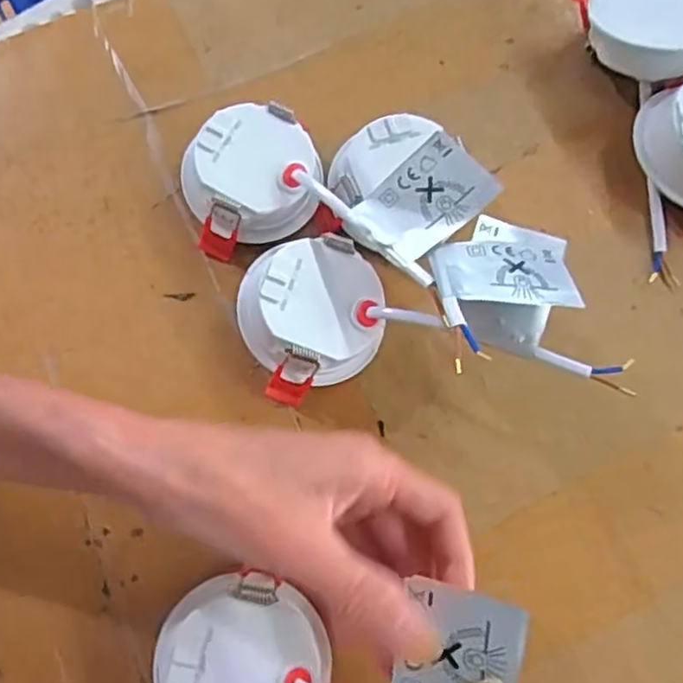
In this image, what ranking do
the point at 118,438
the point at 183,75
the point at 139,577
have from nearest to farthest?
the point at 118,438 < the point at 139,577 < the point at 183,75

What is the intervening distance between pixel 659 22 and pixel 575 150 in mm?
74

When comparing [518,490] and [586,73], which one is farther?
[586,73]

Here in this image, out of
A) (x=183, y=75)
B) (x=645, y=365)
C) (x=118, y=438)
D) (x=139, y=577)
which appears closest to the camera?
(x=118, y=438)

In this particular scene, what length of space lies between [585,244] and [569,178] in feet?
0.131

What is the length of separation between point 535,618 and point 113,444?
0.199 meters

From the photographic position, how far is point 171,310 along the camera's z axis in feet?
1.133

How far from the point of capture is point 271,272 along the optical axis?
1.030ft

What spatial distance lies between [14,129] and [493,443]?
1.000 feet

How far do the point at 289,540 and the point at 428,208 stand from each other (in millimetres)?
160

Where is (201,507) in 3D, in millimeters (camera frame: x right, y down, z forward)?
(-47, 55, 226)

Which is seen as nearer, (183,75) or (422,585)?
(422,585)

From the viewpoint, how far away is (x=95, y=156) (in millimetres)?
371

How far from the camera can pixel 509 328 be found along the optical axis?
298mm

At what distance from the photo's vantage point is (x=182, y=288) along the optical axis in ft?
1.147

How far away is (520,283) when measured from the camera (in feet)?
0.934

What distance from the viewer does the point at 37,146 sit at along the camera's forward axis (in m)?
0.373

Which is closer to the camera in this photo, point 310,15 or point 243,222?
point 243,222

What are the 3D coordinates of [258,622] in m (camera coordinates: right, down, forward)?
(-0.033, 0.112, 0.270)

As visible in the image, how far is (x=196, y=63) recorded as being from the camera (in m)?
0.389

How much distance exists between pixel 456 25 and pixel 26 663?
0.394 m

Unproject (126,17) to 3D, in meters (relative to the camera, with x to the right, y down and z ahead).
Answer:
(-0.125, -0.188, 0.400)

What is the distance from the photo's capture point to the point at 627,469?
329 mm
